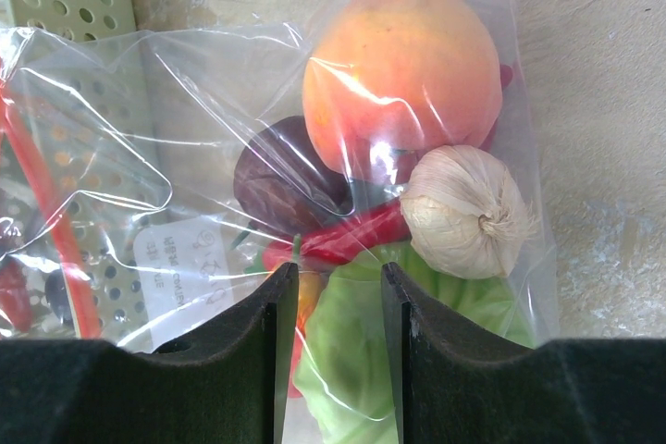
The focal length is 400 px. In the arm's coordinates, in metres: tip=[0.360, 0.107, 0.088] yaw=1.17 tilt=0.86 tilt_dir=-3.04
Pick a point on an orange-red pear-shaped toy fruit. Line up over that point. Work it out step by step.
Orange-red pear-shaped toy fruit: at (402, 88)
Where the gripper would land: (355, 262)
Gap right in the image ≈ 0.022 m
Gap up in the image ≈ 0.064 m
Image right, in the arm's axes = (cos(yaw), sin(yaw)) = (cos(1.17), sin(1.17)) = (0.390, 0.921)
Image up, in the arm's axes = (-sin(yaw), cos(yaw)) = (-0.921, 0.390)
Move = gap right · image right + gap up · image up = 0.022 · (0.390, 0.921) + 0.064 · (-0.921, 0.390) = (-0.050, 0.045) m
Goal = tip + move = (0.360, 0.107) + (-0.050, 0.045) = (0.310, 0.152) m
Length of the move = √((-0.050)² + 0.045²) = 0.067 m
Lined up to begin with (within 0.02 m)? 0.067 ≥ 0.02, so no
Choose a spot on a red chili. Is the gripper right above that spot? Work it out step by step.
Red chili: at (331, 245)
Where the gripper would land: (355, 262)
Gap right in the image ≈ -0.014 m
Gap up in the image ≈ 0.005 m
Image right, in the arm's axes = (cos(yaw), sin(yaw)) = (cos(1.17), sin(1.17)) = (0.390, 0.921)
Image up, in the arm's axes = (-sin(yaw), cos(yaw)) = (-0.921, 0.390)
Move = gap right · image right + gap up · image up = -0.014 · (0.390, 0.921) + 0.005 · (-0.921, 0.390) = (-0.010, -0.011) m
Goal = tip + move = (0.360, 0.107) + (-0.010, -0.011) = (0.350, 0.096) m
Length of the move = √((-0.010)² + (-0.011)²) = 0.015 m
Lined up (within 0.02 m)? 0.015 < 0.02, so yes
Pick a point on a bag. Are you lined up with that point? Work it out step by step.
Bag: at (163, 143)
Where the gripper would land: (355, 262)
Gap right in the image ≈ -0.163 m
Gap up in the image ≈ 0.052 m
Image right, in the arm's axes = (cos(yaw), sin(yaw)) = (cos(1.17), sin(1.17)) = (0.390, 0.921)
Image up, in the arm's axes = (-sin(yaw), cos(yaw)) = (-0.921, 0.390)
Move = gap right · image right + gap up · image up = -0.163 · (0.390, 0.921) + 0.052 · (-0.921, 0.390) = (-0.111, -0.130) m
Goal = tip + move = (0.360, 0.107) + (-0.111, -0.130) = (0.249, -0.023) m
Length of the move = √((-0.111)² + (-0.130)²) = 0.171 m
Lined up (within 0.02 m)? 0.171 ≥ 0.02, so no
